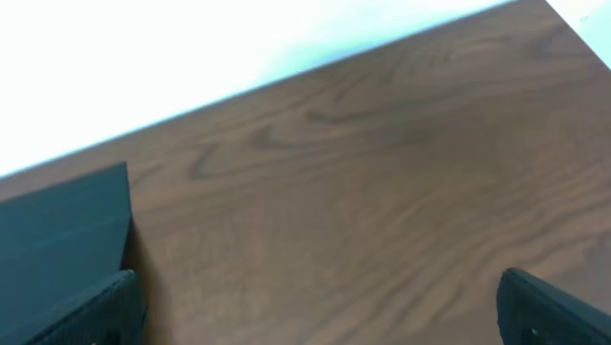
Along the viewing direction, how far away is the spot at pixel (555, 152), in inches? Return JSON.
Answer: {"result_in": 16.7}
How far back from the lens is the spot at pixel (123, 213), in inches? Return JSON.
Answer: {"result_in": 17.9}
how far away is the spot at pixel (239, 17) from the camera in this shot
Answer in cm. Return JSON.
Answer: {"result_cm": 44.0}
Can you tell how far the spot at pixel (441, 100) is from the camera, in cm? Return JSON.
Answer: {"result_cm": 47.0}
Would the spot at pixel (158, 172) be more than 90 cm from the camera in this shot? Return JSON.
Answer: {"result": false}
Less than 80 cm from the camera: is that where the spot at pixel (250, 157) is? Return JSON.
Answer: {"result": true}
